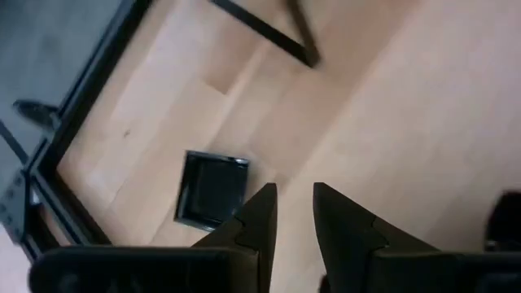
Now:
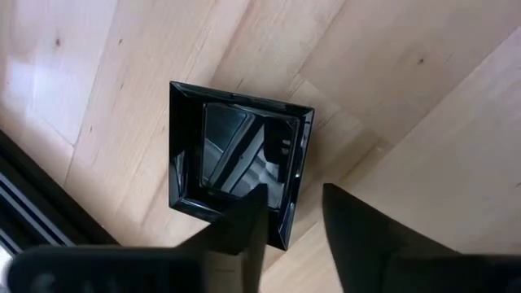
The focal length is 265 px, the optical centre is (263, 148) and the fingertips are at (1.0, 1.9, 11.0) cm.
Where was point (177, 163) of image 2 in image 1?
[183, 190]
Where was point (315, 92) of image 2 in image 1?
[254, 156]
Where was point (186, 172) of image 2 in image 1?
[187, 198]
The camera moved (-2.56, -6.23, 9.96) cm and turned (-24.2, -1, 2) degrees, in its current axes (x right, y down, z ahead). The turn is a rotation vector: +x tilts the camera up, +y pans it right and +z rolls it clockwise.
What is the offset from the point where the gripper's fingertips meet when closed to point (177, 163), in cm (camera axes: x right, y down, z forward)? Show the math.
In image 1: (183, 190)
Lens distortion: small
With the camera's turn undone = (183, 190) rotated by (24.2, 1, -2) degrees = (186, 79)
Shift in y = 79 - 163 = -84 px
Pixels from centre = 79 - 148 = -69 px
Depth = (focal length * move down - pixels from centre * move ahead) / shift = (265 * (-6.23) - (-69) * 9.96) / (-84) = (-1650.95 - (-687.24)) / (-84) = -963.71 / (-84) = 11.5 cm
Right of the camera = (x - centre x) * depth / focal length = (177 - 263) * 11.5 / 265 = -3.7 cm
Down from the camera = (y - centre y) * depth / focal length = (163 - 148) * 11.5 / 265 = 0.7 cm
Offset = (right, down, depth) - fingertips = (-3.7, 0.7, 11.5) - (1.0, 1.9, 11.0) = (-4.7, -1.2, 0.5) cm
If I closed now, would that point be between the fingertips? maybe
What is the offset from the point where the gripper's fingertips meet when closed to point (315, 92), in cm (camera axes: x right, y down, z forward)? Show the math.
In image 1: (254, 156)
Lens distortion: small
With the camera's turn undone = (254, 156) rotated by (24.2, 1, -2) degrees = (256, 39)
Shift in x = 256 - 315 = -59 px
Pixels from centre = 256 - 263 = -7 px
Depth = (focal length * move right - pixels from centre * move ahead) / shift = (265 * (-2.56) - (-7) * 9.96) / (-59) = (-678.4 - (-69.72)) / (-59) = -608.68 / (-59) = 10.3 cm
Right of the camera = (x - centre x) * depth / focal length = (315 - 263) * 10.3 / 265 = 2.0 cm
Down from the camera = (y - centre y) * depth / focal length = (92 - 148) * 10.3 / 265 = -2.2 cm
Offset = (right, down, depth) - fingertips = (2.0, -2.2, 10.3) - (1.0, 1.9, 11.0) = (1.0, -4.1, -0.7) cm
If I closed now, would that point be between the fingertips? no
